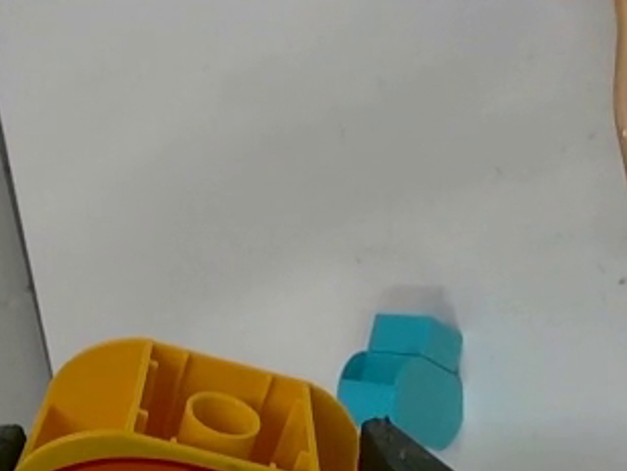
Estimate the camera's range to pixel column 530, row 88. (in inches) 14.7 in
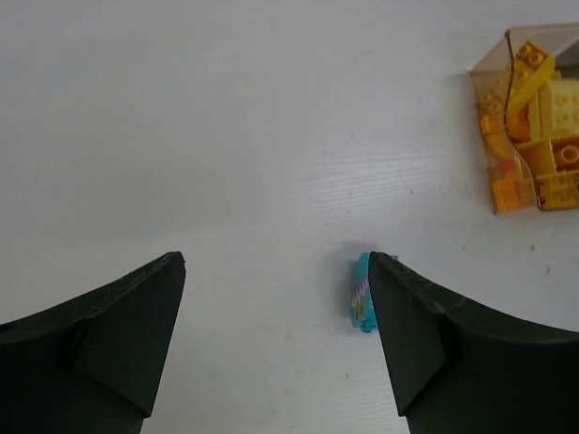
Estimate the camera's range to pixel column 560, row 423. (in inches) 1.9 in
